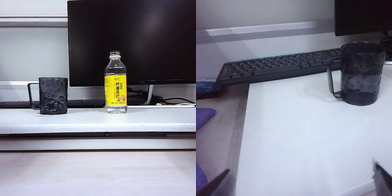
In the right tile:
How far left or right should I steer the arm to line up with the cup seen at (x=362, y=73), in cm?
7.8 cm right
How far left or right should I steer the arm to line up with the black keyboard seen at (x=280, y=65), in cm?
9.6 cm left
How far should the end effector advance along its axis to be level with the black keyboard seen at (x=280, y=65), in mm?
392 mm
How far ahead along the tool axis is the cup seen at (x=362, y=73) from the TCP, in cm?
22.9 cm
